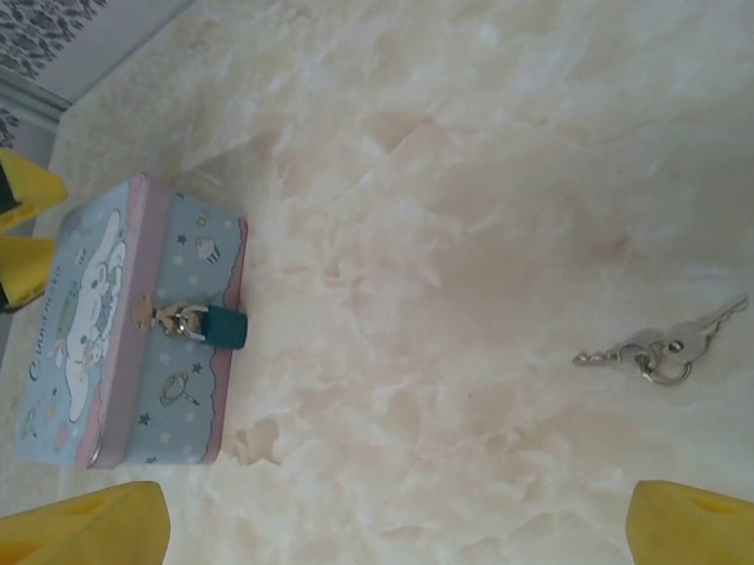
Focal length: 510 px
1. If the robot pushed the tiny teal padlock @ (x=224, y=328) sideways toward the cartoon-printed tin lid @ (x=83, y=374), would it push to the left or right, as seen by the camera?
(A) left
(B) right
(A) left
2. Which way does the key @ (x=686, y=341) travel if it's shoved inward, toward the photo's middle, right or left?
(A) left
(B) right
(A) left
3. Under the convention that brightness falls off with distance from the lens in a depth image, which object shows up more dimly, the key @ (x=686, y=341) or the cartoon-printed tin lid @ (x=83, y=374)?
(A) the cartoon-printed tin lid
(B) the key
(A) the cartoon-printed tin lid
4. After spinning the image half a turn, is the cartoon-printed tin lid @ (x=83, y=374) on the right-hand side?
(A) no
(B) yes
(B) yes
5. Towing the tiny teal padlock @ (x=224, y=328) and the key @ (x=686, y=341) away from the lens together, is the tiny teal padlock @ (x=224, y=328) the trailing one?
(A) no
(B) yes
(A) no
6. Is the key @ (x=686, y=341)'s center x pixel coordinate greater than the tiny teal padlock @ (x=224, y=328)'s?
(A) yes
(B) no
(A) yes
